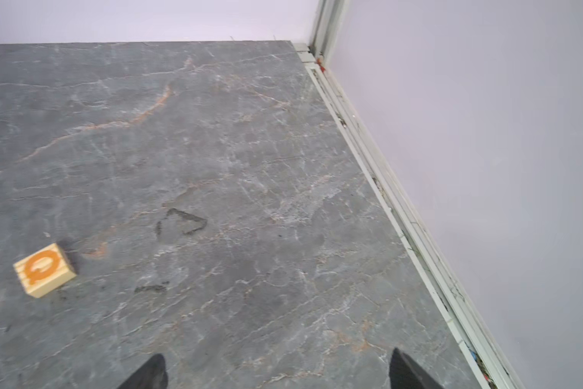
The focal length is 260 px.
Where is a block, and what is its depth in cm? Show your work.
Location: (44, 270)
Edge pixels: (35, 253), (53, 289)
Apparent size = √((53 − 35)² + (289 − 253)²) = 40 px
True size ≈ 3.2 cm
Distance = focal length × true size / apparent size = 260 × 3.2 / 40 = 20.8 cm
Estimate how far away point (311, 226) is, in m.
0.289
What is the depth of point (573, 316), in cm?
25.1
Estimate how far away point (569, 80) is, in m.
0.233
